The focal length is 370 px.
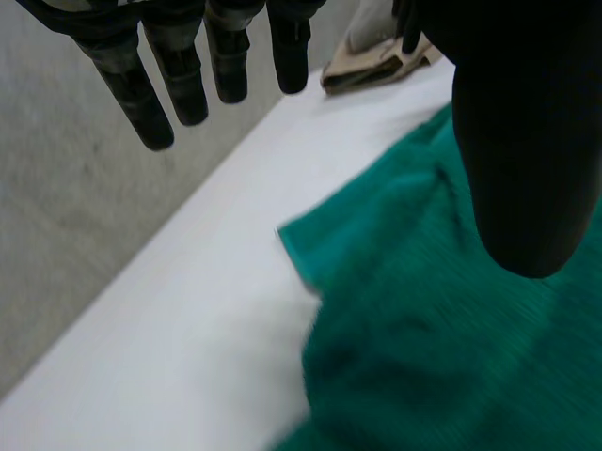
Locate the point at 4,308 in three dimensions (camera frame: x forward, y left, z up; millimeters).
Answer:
(501, 408, -110)

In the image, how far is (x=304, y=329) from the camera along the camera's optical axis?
0.29 meters

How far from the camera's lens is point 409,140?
0.39 m

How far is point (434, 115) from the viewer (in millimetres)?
417

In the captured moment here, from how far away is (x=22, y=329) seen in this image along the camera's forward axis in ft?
1.69

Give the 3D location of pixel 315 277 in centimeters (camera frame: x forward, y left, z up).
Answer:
(31.9, -1.2, -4.2)

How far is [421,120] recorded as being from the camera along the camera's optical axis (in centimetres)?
42.7

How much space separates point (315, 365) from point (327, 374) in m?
0.01

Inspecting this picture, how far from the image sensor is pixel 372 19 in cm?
57.0

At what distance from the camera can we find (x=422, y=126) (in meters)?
0.39

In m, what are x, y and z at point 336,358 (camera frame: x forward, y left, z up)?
(0.236, -0.022, -0.083)

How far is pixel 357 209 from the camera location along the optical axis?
36.3 centimetres

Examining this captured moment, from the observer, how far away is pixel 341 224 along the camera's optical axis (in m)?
0.36
